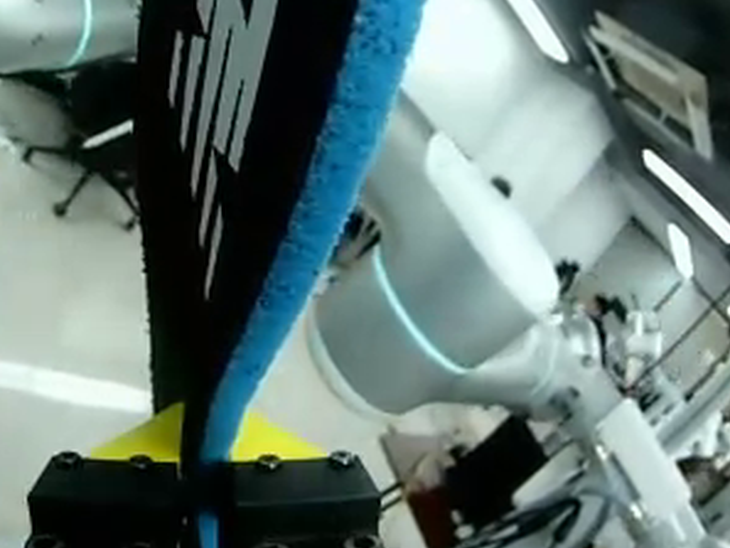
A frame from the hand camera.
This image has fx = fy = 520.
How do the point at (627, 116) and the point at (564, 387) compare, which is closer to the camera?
The point at (564, 387).
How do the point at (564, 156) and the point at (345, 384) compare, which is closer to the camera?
The point at (345, 384).
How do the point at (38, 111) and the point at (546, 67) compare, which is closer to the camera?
The point at (38, 111).
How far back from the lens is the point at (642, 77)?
3.31 m.
